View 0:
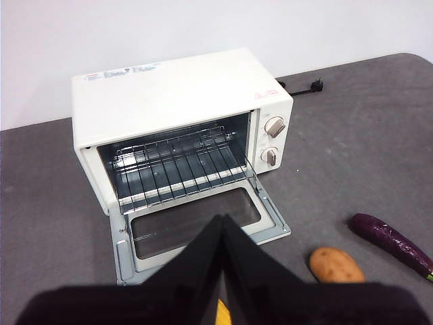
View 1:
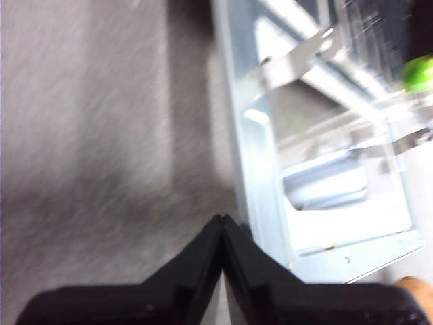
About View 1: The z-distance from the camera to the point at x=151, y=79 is 173mm.
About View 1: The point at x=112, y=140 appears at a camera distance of 148mm.
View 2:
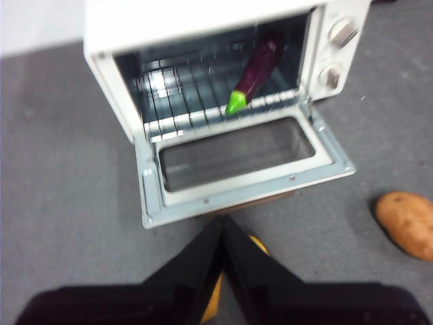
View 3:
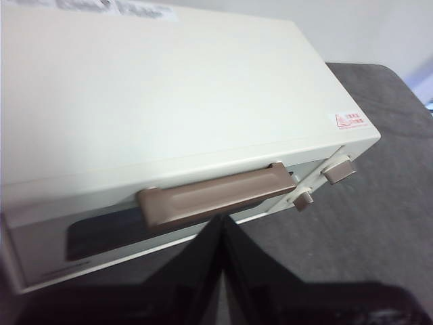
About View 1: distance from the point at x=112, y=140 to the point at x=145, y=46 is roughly 62mm
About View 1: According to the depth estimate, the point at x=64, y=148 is 131mm from the camera.
